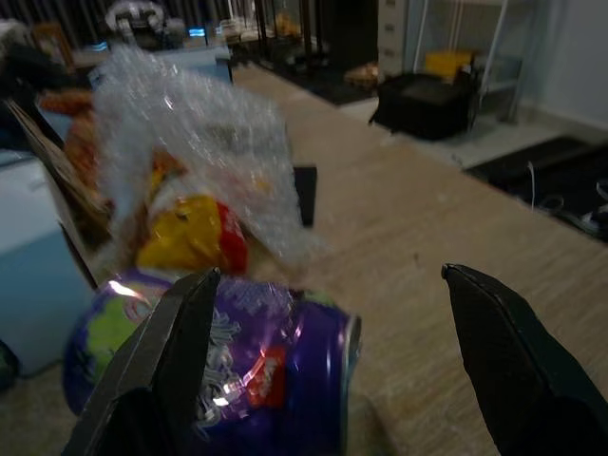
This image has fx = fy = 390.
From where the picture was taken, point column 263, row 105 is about 30.9 cm away.
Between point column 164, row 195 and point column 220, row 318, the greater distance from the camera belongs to point column 164, row 195.
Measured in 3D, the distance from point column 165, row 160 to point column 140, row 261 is 6.0 cm.
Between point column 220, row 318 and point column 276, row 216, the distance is 8.7 cm.
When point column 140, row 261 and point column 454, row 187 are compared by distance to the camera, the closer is point column 140, row 261.
